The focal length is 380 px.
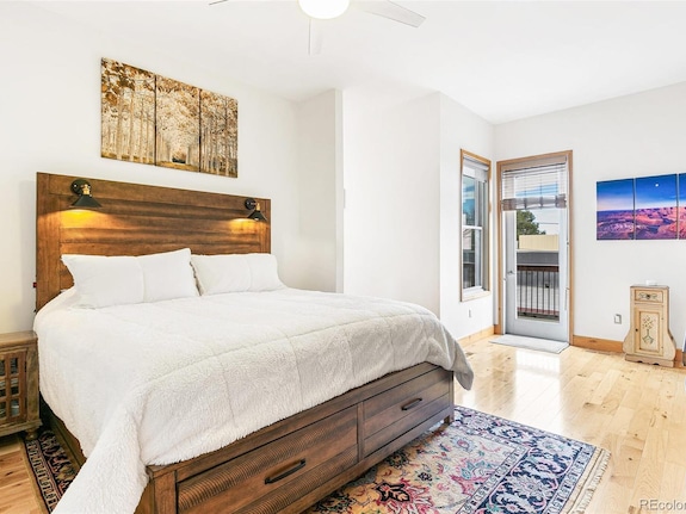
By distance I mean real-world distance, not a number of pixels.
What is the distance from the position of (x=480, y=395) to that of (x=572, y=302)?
2.37 meters

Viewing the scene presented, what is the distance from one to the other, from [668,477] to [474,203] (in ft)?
11.6

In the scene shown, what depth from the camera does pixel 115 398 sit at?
1.26 metres

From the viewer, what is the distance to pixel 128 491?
1116 mm

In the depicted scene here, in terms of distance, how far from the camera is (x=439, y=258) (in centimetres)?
418

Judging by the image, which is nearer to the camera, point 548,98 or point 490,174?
point 548,98

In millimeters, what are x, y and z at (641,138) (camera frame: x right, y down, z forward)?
(3222, -1278, 4188)

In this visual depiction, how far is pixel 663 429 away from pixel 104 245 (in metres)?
4.05

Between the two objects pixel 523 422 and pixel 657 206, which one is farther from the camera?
pixel 657 206

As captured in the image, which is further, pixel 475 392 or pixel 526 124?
pixel 526 124

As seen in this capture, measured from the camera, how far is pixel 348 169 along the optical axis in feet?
16.8

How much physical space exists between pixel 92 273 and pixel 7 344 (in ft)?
1.91

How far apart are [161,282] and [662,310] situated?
15.2ft

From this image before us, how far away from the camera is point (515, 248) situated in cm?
513

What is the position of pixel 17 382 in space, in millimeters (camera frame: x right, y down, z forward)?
(-1961, 754, 2240)

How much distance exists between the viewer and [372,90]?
4.07m

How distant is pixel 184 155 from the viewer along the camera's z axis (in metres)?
3.36

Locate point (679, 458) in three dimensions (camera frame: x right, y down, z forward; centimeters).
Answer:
(185, 111, 214)

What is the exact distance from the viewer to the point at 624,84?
157 inches

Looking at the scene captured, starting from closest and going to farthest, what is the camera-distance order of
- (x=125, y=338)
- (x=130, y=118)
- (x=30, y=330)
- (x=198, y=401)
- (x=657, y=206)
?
1. (x=198, y=401)
2. (x=125, y=338)
3. (x=30, y=330)
4. (x=130, y=118)
5. (x=657, y=206)

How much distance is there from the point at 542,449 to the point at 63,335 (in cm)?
269

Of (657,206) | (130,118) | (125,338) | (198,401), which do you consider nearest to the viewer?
(198,401)

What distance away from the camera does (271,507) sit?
1.47 metres
